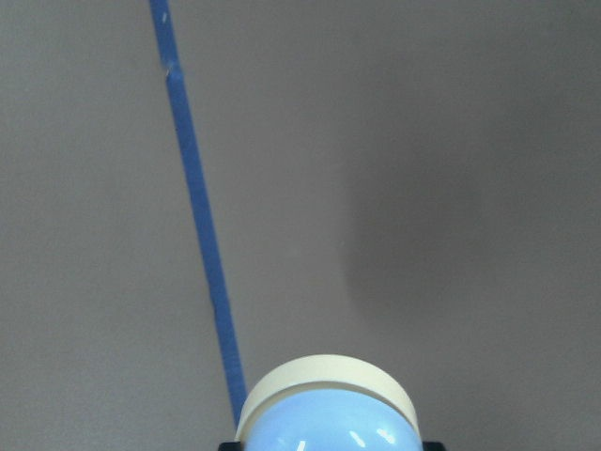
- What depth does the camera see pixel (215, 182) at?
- Its depth is about 24cm.
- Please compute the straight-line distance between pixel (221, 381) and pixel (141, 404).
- Roughly 5cm in a straight line.
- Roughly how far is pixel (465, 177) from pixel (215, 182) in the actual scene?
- Just about 14cm.
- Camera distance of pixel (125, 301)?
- It's 24cm away.
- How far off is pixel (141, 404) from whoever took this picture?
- It's 25cm away.
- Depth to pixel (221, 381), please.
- Close to 25cm.
